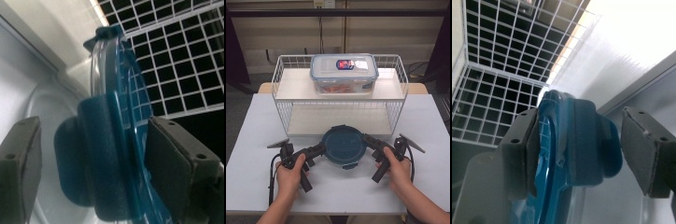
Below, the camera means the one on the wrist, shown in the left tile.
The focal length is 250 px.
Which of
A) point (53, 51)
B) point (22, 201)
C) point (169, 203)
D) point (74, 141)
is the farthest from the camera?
point (53, 51)

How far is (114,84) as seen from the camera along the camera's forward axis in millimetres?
141

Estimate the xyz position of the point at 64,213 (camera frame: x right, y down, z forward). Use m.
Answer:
(-0.035, 0.074, 0.174)

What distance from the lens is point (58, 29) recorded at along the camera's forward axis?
0.660 feet

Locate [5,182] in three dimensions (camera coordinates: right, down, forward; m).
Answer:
(-0.030, 0.020, 0.066)

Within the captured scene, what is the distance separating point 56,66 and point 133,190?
13.3 cm

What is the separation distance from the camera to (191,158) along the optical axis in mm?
78

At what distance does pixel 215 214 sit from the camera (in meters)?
0.07

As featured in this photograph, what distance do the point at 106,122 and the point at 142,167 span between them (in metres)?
0.03

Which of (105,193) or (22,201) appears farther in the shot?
(105,193)

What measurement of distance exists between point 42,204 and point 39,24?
0.12 metres

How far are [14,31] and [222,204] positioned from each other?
0.14 m

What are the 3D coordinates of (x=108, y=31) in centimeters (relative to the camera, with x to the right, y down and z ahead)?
(-0.3, -5.9, 18.3)

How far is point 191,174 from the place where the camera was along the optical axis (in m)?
0.08

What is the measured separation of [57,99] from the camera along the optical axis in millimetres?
191

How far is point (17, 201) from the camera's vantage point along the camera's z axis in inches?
2.61

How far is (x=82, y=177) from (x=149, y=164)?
0.03 m

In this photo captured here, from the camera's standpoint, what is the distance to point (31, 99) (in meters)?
0.16

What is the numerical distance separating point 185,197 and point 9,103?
106mm

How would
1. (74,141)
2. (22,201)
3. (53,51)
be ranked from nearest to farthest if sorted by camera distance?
(22,201) < (74,141) < (53,51)

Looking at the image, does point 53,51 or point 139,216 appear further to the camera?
point 53,51

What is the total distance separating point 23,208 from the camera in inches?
2.65

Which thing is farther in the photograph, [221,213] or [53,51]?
[53,51]
